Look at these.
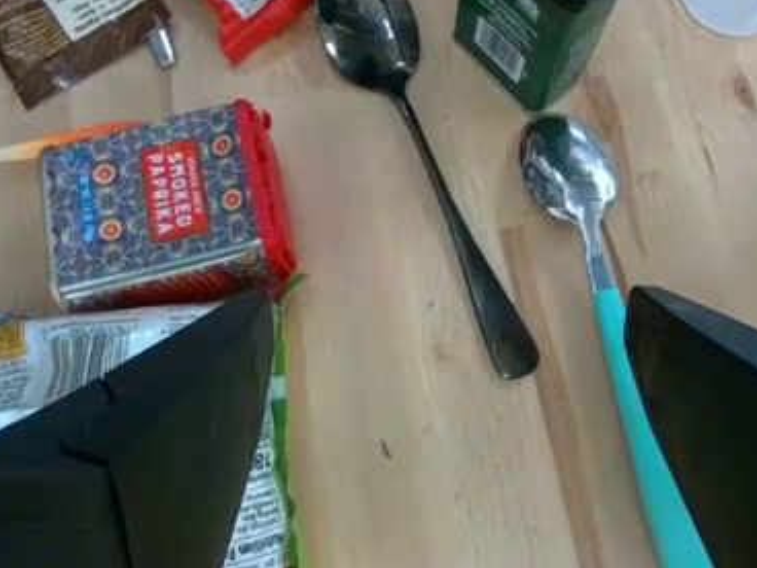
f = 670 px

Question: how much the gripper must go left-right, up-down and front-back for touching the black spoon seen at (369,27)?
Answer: left 1.0 inches, then up 1.1 inches, then forward 8.3 inches

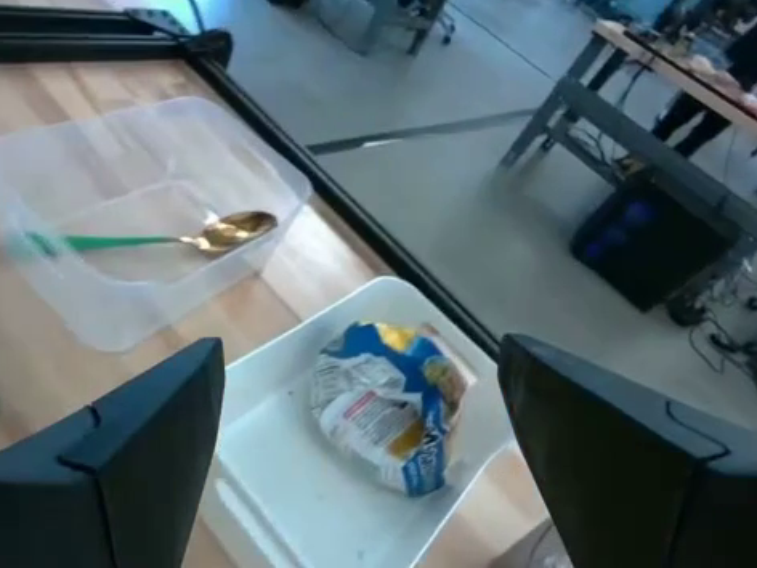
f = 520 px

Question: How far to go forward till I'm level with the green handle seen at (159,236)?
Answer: 12.4 inches

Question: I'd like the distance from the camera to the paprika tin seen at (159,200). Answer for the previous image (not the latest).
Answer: 9.5 inches

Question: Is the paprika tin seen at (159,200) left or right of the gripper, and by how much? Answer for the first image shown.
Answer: left 3.9 inches

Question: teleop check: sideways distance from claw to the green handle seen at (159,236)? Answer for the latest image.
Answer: left 5.8 inches

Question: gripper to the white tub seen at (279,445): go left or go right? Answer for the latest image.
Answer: left

